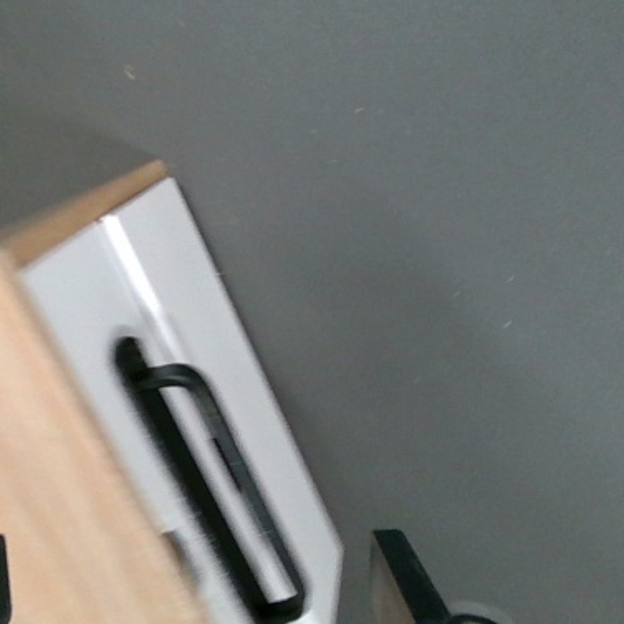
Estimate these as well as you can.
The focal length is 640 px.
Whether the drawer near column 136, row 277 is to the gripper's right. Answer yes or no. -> no
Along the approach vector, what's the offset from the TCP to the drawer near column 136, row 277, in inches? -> 7.2
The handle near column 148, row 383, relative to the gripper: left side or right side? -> left
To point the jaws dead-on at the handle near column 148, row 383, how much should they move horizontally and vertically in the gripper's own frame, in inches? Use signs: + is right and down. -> -1.2, -1.0
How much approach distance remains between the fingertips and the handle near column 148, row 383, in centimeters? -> 15.1
